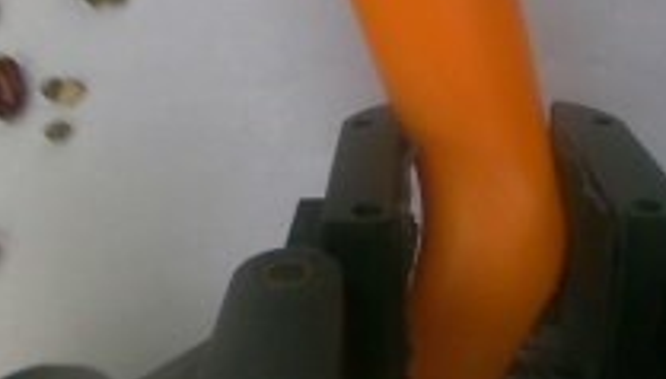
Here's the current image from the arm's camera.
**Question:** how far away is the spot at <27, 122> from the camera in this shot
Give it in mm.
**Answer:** 161 mm

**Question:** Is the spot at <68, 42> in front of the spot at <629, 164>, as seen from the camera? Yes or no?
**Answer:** No

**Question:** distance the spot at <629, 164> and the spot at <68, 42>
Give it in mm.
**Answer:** 131 mm

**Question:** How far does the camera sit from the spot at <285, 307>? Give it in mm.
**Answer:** 67 mm

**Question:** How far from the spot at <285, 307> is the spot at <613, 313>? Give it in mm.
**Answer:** 35 mm

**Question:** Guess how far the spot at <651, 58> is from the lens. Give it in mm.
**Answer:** 129 mm

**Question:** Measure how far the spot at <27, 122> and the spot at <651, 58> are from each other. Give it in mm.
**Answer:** 134 mm

